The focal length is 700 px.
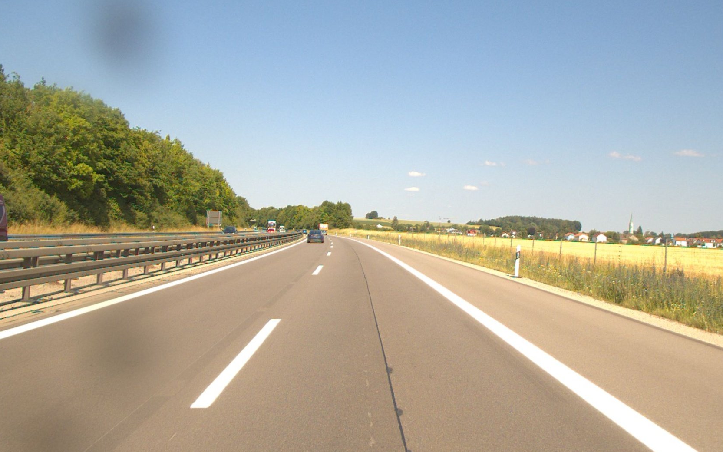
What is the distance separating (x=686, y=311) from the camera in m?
13.4

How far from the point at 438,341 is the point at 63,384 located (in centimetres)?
476

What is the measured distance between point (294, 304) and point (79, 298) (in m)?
4.69

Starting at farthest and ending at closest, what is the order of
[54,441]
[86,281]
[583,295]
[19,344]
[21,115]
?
[21,115]
[86,281]
[583,295]
[19,344]
[54,441]

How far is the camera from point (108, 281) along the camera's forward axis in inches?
744

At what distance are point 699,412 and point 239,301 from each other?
1012cm

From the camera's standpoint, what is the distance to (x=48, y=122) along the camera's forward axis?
5862 cm

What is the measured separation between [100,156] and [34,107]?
7.67 m

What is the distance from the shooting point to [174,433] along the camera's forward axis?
17.2 ft

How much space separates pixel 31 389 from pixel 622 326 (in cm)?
864

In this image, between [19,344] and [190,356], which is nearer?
[190,356]

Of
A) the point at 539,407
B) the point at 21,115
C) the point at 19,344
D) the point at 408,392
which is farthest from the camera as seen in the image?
the point at 21,115

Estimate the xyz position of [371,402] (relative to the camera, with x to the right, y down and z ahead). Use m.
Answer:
(0.09, 1.50, 6.27)

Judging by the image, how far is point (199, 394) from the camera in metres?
6.52

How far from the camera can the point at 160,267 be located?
24.8 metres

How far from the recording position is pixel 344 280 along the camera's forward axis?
821 inches

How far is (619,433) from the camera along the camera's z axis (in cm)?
538

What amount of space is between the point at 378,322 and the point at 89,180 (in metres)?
59.9

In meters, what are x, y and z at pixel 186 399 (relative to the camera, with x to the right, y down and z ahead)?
(-1.59, 1.50, 6.40)

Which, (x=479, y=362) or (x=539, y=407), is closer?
(x=539, y=407)

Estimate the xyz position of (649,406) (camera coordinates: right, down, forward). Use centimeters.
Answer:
(255, 152, 615)

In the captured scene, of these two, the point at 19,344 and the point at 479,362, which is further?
the point at 19,344

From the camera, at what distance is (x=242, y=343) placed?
9.38m
